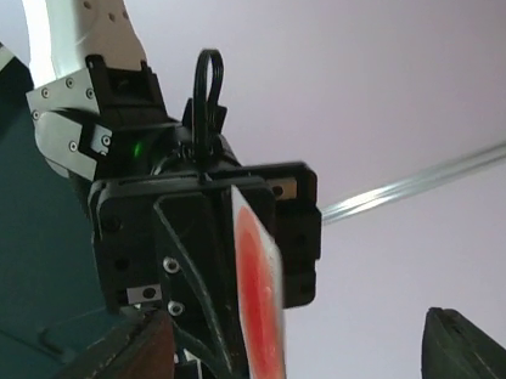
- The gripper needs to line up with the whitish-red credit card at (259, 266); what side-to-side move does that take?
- Left by 0.4 inches.
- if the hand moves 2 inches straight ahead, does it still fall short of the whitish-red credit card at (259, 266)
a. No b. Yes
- a
